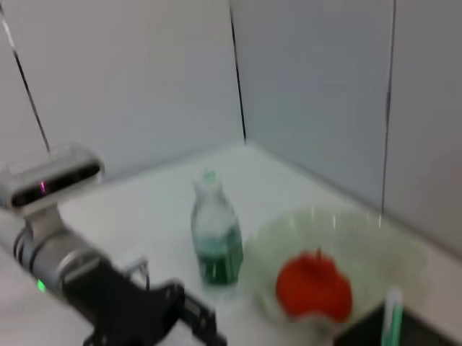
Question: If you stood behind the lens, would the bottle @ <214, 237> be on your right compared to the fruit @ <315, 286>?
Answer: no

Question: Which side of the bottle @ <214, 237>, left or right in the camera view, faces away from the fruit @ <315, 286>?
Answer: left

